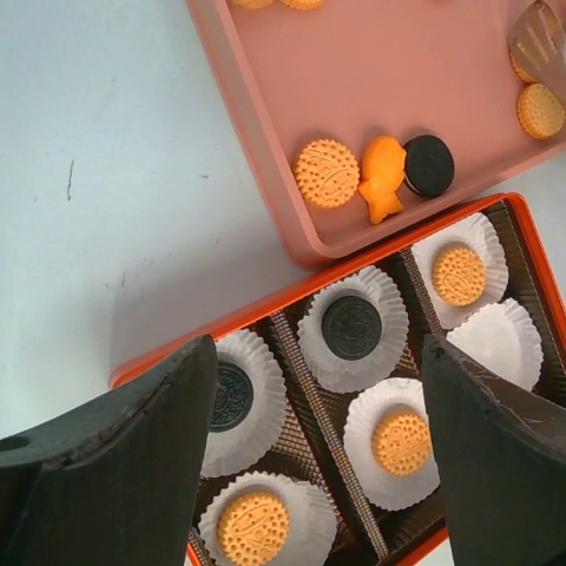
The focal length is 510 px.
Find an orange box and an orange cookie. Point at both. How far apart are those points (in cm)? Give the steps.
Orange box: pixel (565, 388), depth ~ 41.9 cm
Orange cookie: pixel (326, 171), depth ~ 35.1 cm
Gap across the image ~ 25.8 cm
Depth gap = 41.9 - 35.1 = 6.8 cm
Total distance = sqrt(gap across the image**2 + depth gap**2) = sqrt(25.8**2 + 6.8**2) = 26.7 cm
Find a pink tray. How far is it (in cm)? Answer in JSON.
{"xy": [350, 71], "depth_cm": 37.8}
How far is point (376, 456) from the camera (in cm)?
37.9
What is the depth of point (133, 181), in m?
0.329
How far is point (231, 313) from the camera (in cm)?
34.7
